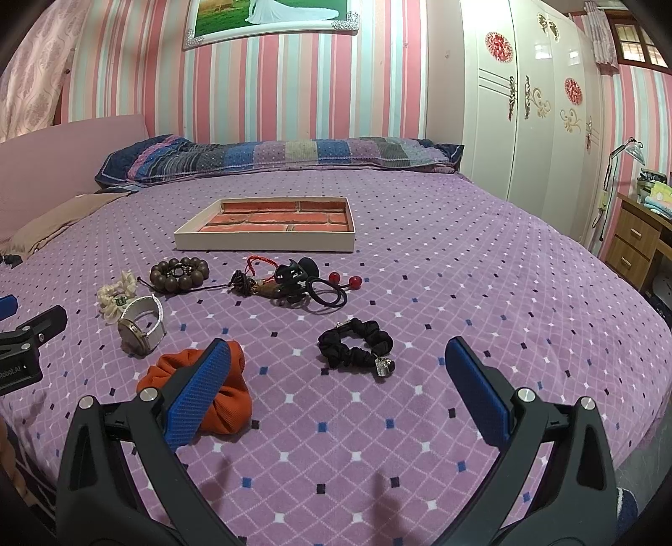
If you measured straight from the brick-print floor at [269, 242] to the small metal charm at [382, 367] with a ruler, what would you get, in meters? roughly 0.294 meters
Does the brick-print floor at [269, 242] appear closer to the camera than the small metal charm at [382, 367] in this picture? No
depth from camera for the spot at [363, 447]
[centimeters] Looks like 15.8 centimeters.
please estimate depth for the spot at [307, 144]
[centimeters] Around 124.3 centimeters.
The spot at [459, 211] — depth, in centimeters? It's roughly 66.1 centimeters from the lens.
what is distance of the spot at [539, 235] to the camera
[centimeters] Roughly 53.3 centimeters from the viewpoint.
